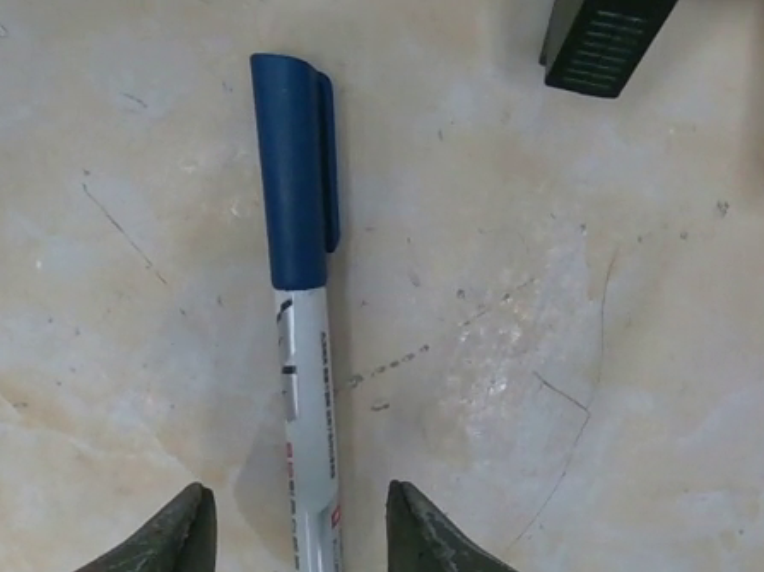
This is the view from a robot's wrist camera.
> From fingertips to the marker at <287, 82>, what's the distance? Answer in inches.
3.0 in
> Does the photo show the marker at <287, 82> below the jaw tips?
no
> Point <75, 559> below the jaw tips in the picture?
yes
